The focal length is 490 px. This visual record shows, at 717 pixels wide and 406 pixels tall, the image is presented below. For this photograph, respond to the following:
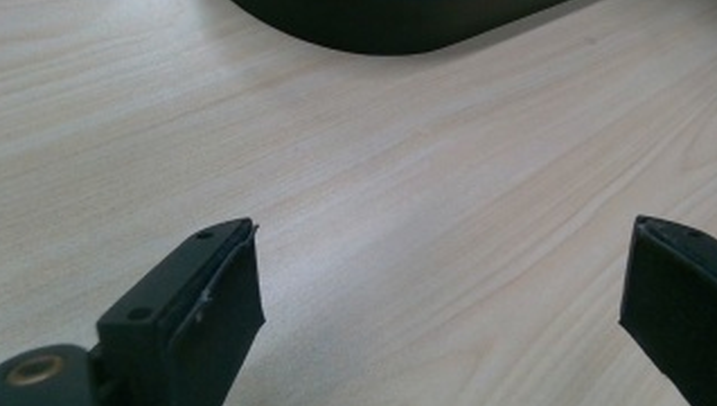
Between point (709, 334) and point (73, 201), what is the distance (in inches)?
6.24

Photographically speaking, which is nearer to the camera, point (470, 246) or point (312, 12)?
point (470, 246)

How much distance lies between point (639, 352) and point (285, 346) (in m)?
0.12

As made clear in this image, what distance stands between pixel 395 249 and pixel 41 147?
0.11m

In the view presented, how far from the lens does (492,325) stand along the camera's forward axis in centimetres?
15.5

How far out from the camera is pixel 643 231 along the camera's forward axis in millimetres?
85

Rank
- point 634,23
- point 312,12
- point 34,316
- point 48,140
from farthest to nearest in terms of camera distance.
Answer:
point 634,23 → point 312,12 → point 48,140 → point 34,316

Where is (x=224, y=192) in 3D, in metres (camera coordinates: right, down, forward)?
(-0.042, -0.003, 0.160)

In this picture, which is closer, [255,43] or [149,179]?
[149,179]

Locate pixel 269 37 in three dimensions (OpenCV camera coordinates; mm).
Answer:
(-35, -66, 198)

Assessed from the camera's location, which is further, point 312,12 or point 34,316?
point 312,12

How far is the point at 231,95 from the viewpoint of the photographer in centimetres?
18.0

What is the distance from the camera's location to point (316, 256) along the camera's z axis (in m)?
0.15

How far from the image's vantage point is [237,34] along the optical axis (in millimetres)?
196

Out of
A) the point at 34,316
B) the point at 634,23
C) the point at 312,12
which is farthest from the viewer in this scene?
the point at 634,23

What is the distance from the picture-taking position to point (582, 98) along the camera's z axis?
0.22 metres

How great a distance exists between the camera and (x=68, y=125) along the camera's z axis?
161mm

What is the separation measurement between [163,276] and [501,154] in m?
0.15

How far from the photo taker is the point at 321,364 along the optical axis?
0.14 m

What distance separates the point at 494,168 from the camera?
189 millimetres

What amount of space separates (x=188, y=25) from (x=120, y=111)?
47mm

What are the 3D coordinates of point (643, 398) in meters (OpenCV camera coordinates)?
(0.094, 0.064, 0.152)
